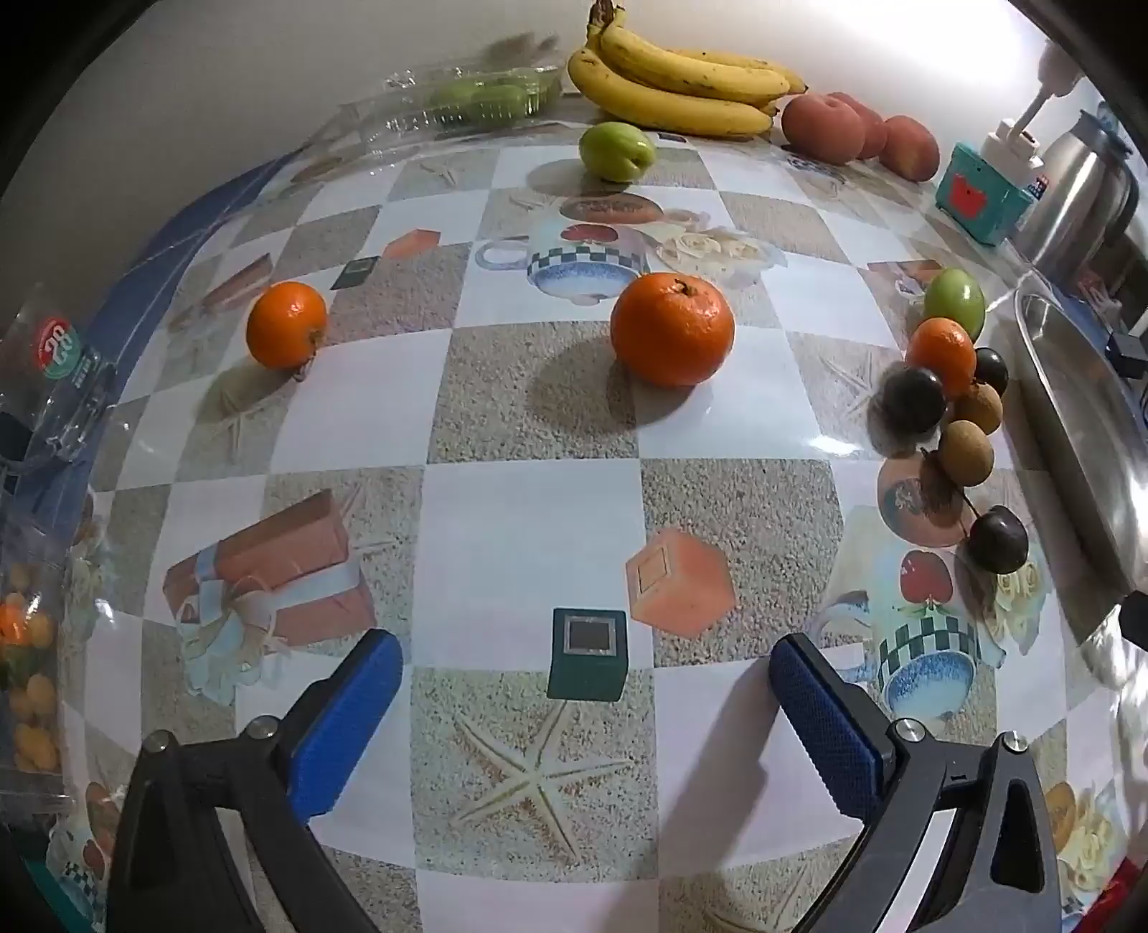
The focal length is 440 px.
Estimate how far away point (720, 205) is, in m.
0.198
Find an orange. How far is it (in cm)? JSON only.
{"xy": [671, 325], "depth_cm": 11.9}
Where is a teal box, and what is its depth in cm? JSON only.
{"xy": [587, 656], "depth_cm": 11.1}
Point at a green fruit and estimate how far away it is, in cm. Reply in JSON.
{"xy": [615, 150], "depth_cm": 17.6}
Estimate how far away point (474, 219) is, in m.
0.191
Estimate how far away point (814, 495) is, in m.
0.130
